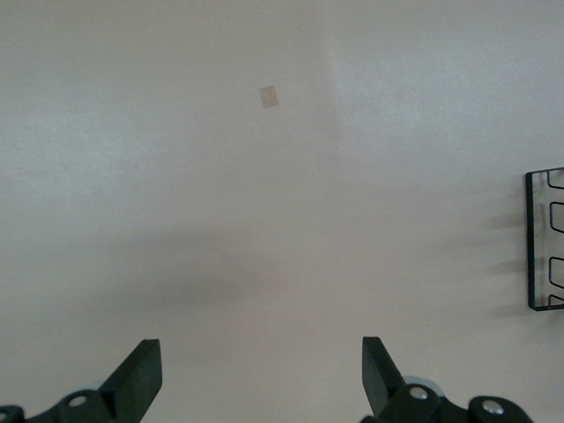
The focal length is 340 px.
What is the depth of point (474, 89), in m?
0.508
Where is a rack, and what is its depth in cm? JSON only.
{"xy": [543, 184], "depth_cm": 52.7}
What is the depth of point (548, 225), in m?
0.536
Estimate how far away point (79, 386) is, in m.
0.596
